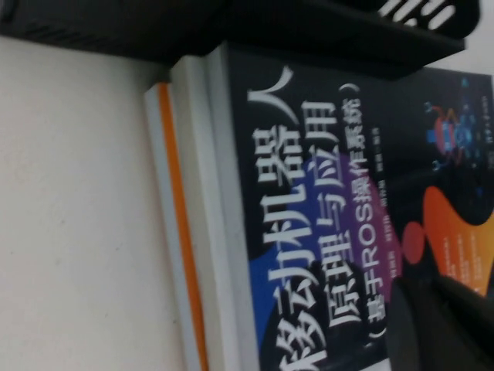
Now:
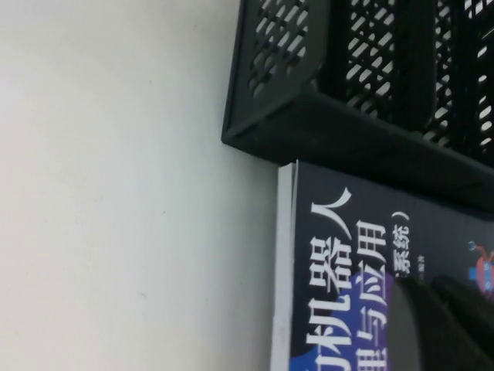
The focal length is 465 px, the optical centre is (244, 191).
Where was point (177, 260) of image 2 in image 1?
[0, 207]
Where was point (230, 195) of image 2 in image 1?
[64, 109]
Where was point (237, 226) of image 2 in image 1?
[82, 147]
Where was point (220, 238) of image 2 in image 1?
[59, 168]
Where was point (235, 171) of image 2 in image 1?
[67, 75]
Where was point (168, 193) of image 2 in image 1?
out of view
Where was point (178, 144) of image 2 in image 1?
out of view
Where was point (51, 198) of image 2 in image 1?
out of view
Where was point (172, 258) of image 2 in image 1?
out of view
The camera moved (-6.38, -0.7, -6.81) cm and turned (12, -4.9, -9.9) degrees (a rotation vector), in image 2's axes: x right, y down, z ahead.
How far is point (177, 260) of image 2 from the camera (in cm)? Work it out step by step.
Same point in image 1: (0, 207)
Lens distortion: small
Without the rotation = (0, 207) rotated by (-12, 4.9, 9.9) degrees = (37, 265)
Shift in x = 37 − 177 = -140 px
Pixels from centre = 37 − 244 = -207 px
Depth = (focal length × move right − pixels from centre × move ahead) ÷ shift = (465 × (-6.38) − (-207) × (-6.81)) ÷ (-140) = (-2966.7 − 1409.67) ÷ (-140) = -4376.37 ÷ (-140) = 31.3 cm
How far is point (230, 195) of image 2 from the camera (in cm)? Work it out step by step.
Same point in image 1: (64, 109)
Lens distortion: small
Without the rotation = (64, 109) rotated by (-12, 4.9, 9.9) degrees = (119, 183)
Shift in x = 119 − 230 = -111 px
Pixels from centre = 119 − 244 = -125 px
Depth = (focal length × move right − pixels from centre × move ahead) ÷ shift = (465 × (-6.38) − (-125) × (-6.81)) ÷ (-111) = (-2966.7 − 851.25) ÷ (-111) = -3817.95 ÷ (-111) = 34.4 cm
